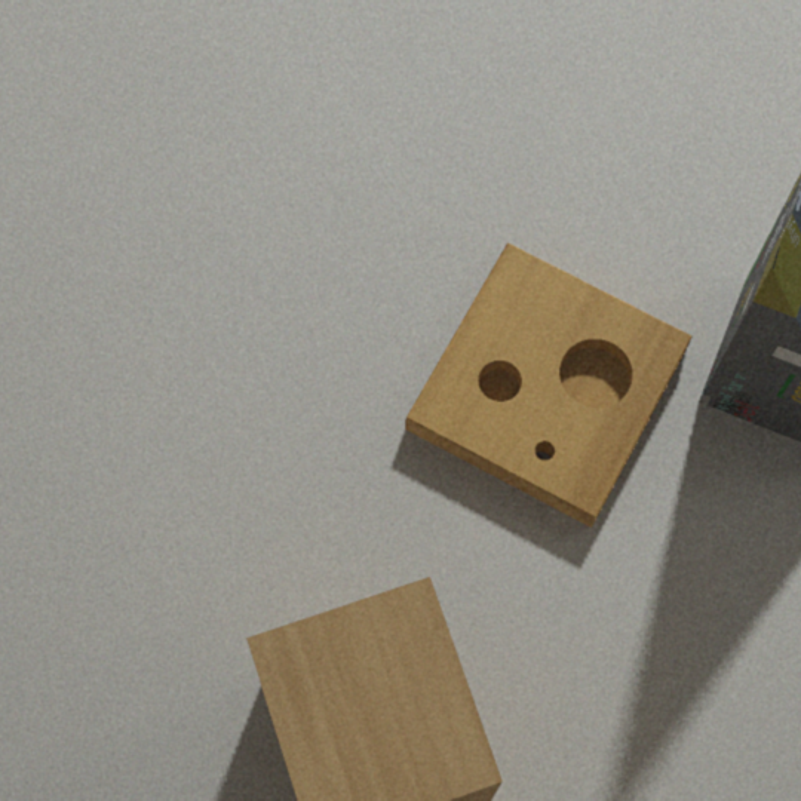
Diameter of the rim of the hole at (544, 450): 6 mm
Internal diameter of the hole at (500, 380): 13 mm
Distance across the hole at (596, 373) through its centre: 21 mm
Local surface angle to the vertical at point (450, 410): 90 deg
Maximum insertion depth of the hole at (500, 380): 9 mm
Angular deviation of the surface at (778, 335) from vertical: 0 deg
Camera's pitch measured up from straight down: 18 deg
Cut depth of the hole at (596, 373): 8 mm
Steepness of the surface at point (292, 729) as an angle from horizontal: 0 deg
